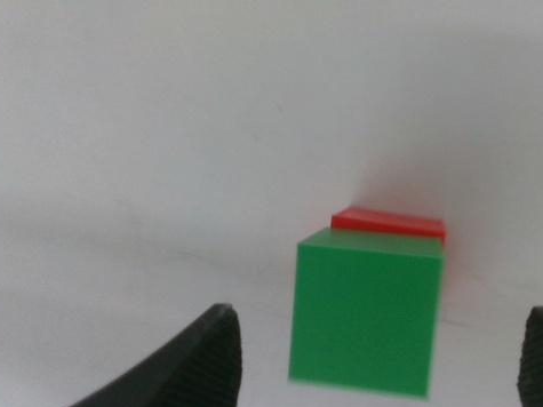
### if the hand moves 2 cm straight ahead, does it still fall short of the small matte bright-green cube
yes

